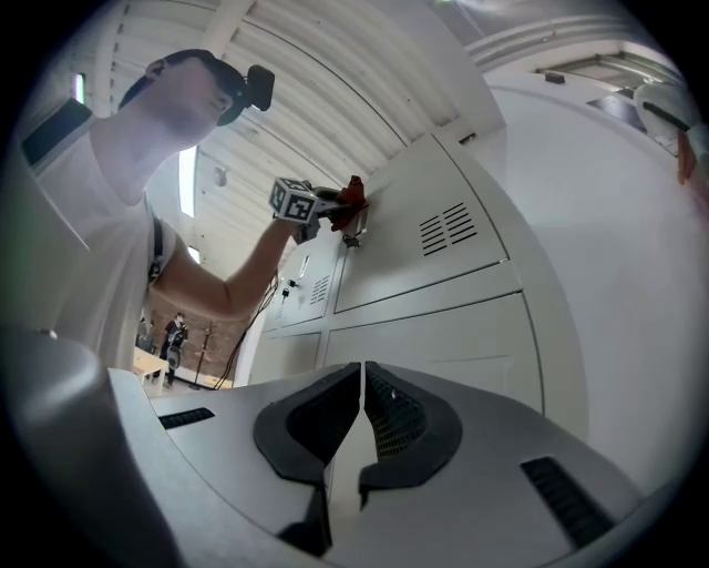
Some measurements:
Question: I want to know how far the spot at (414,292) is from the camera.
Answer: 0.171 m

Question: What's nearer the camera in this picture, the spot at (413,338) or the spot at (291,200)?
Answer: the spot at (413,338)

Question: camera to the spot at (377,321) distance pls
Answer: 0.193 m

Question: Of the spot at (411,264) and the spot at (329,166), is the latter farther from the camera?
Answer: yes

